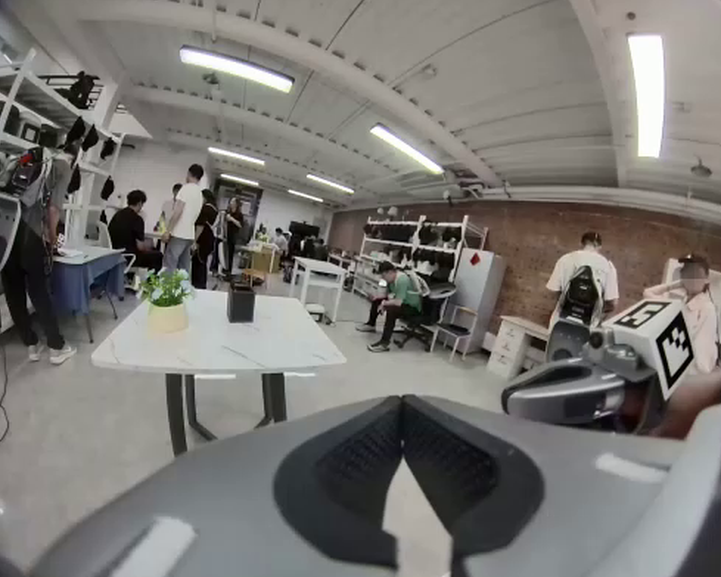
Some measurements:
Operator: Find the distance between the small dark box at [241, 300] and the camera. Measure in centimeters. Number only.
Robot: 77.8
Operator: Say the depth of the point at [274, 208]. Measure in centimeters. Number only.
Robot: 584.9
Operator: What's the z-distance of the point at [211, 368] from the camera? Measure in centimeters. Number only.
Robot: 49.4
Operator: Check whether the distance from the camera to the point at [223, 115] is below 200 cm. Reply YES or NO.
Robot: NO
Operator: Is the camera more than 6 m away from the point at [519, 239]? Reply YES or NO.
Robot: NO
